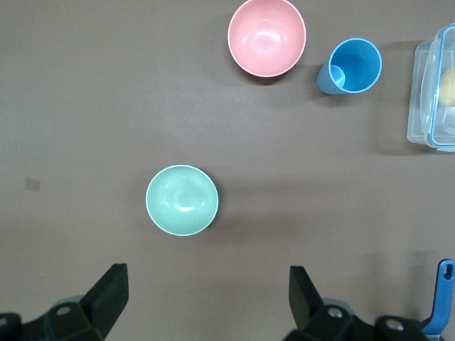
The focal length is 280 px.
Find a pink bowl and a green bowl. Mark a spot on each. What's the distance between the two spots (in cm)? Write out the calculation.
Pink bowl: at (267, 31), depth ~ 50.5 cm
Green bowl: at (182, 195), depth ~ 55.3 cm
Offset in the image plane ~ 34.7 cm
Depth offset = 55.3 - 50.5 = 4.8 cm
Straight-line distance = sqrt(offset in the image plane**2 + depth offset**2) = sqrt(34.7**2 + 4.8**2) = 35.0 cm
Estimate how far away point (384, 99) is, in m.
0.533
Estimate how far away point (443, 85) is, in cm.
49.9
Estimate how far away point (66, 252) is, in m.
0.578
